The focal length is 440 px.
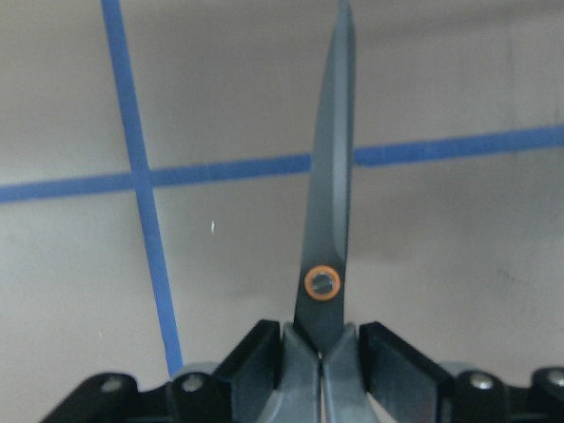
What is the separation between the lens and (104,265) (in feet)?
0.781

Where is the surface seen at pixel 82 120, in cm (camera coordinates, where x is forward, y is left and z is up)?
(22.8, 10.3, 4.7)

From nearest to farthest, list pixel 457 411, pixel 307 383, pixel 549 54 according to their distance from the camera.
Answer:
pixel 457 411 → pixel 307 383 → pixel 549 54

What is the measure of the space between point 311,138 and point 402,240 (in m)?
0.068

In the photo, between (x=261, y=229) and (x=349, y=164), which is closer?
(x=349, y=164)

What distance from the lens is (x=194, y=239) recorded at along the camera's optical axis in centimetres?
23.0

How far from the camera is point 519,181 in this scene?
0.210m

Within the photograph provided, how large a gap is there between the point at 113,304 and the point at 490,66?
226 millimetres

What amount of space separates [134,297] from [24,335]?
0.072 metres

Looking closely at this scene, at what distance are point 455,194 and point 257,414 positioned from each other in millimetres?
146

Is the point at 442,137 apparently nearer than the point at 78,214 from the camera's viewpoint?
Yes

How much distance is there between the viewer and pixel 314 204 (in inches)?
5.41

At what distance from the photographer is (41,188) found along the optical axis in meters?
0.236

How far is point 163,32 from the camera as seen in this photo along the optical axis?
0.215m

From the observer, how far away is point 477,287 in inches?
8.62

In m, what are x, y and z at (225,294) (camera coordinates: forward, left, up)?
(0.233, 0.030, -0.044)

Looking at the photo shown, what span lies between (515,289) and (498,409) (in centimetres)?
15.0

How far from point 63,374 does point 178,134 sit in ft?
0.505

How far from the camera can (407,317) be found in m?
0.225

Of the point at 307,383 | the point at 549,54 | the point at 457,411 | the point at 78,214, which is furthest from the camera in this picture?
the point at 78,214

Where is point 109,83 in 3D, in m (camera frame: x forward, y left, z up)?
(0.224, 0.087, 0.065)

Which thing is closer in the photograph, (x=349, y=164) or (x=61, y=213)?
(x=349, y=164)

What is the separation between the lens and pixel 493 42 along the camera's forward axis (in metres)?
0.203
